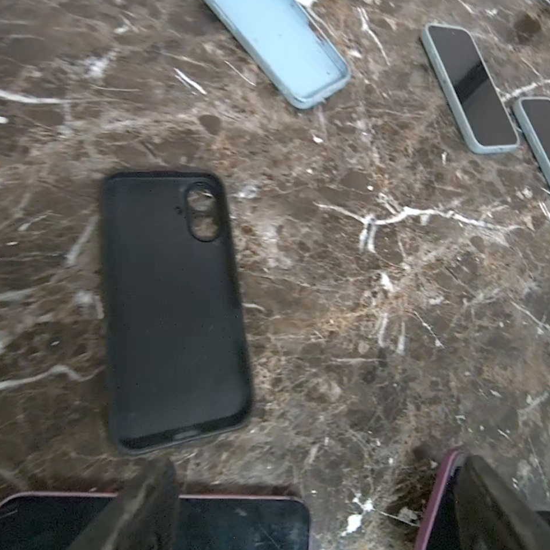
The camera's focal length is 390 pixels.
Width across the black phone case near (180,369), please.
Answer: 7.4 cm
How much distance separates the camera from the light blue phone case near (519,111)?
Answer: 44.8 cm
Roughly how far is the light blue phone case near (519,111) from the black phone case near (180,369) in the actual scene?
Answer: 44.3 cm
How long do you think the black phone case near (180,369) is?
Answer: 15.1 cm
